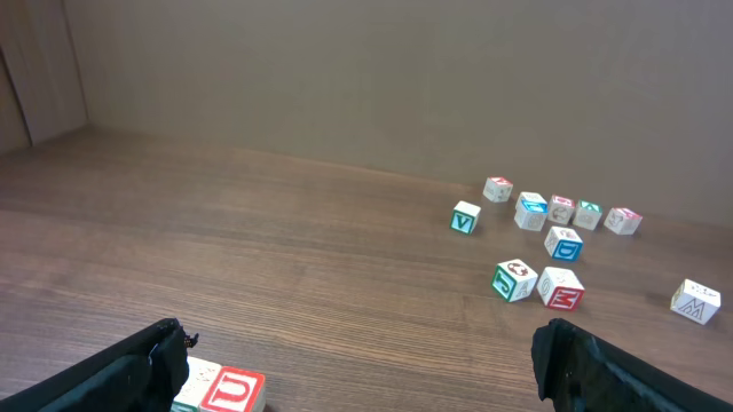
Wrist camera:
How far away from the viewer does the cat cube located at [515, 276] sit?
Its depth is about 37.2 centimeters.
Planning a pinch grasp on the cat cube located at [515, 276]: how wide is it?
4.4 centimeters wide.
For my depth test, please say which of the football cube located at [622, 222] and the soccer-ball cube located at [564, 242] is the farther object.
The football cube is further away.
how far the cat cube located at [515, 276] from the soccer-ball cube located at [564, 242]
Close to 12.6 centimeters.
